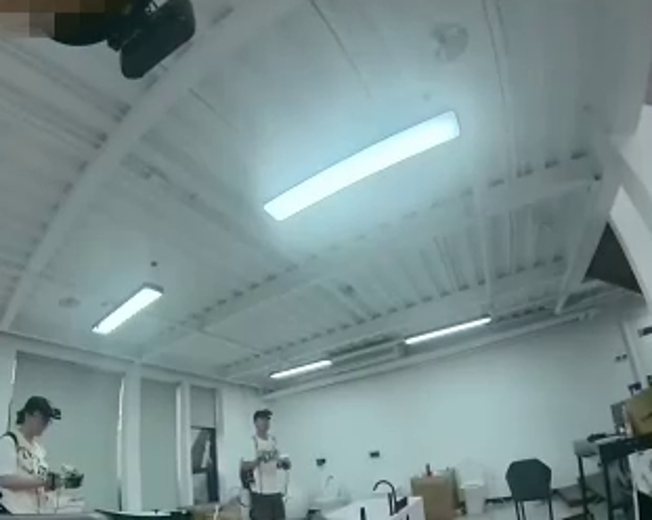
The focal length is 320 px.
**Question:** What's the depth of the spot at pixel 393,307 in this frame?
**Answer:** 4013 millimeters

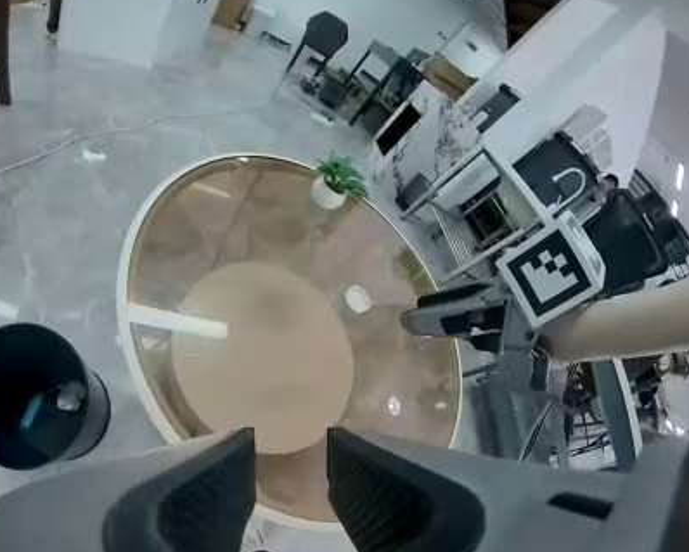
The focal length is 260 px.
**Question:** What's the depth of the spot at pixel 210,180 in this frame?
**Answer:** 355 millimeters

